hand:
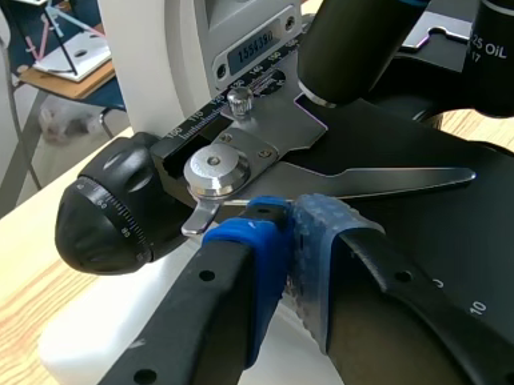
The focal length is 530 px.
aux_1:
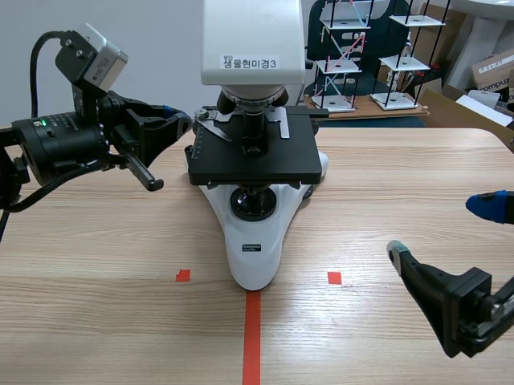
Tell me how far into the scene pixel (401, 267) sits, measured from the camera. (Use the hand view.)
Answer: About 9 centimetres.
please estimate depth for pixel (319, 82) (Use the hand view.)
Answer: 14 centimetres or so.
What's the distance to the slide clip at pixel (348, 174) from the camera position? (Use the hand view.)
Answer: Close to 14 centimetres.
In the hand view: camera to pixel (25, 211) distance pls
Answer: Estimated at 42 centimetres.
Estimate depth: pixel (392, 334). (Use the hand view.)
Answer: About 9 centimetres from the camera.
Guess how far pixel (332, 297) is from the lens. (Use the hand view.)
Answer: Approximately 11 centimetres.
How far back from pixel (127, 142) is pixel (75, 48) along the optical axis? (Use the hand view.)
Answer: Roughly 92 centimetres farther from the camera.
